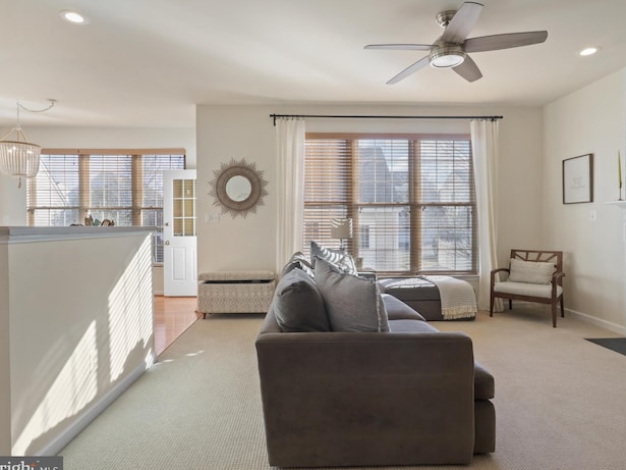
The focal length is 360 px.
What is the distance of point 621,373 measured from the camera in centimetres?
281

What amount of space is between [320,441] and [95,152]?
20.7ft

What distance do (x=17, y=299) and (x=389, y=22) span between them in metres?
3.10

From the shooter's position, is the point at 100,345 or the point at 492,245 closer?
the point at 100,345

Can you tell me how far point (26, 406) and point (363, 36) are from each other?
3415 mm

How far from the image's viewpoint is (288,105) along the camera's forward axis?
4904mm

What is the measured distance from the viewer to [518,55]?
3533mm

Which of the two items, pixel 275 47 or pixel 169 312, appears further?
pixel 169 312

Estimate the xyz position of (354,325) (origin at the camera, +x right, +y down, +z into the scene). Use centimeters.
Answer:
(21, 45, 177)

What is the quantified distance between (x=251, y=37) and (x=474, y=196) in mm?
3690

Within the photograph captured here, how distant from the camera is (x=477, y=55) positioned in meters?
3.55

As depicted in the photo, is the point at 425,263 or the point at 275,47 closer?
the point at 275,47

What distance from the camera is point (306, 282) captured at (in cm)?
184

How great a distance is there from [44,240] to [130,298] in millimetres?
1064

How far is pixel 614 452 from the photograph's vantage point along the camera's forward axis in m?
1.84

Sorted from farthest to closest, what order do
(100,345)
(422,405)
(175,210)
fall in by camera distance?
(175,210)
(100,345)
(422,405)

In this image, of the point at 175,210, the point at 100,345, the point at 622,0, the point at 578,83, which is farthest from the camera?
the point at 175,210

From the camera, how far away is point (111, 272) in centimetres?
241

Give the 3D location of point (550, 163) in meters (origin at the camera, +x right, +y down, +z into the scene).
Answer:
(3.27, -0.98, 4.98)

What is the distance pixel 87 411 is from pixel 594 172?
542 centimetres

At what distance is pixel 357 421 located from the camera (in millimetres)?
1677

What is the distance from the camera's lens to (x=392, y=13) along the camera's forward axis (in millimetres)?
2798

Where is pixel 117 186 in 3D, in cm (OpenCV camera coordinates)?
(-340, -85, 619)
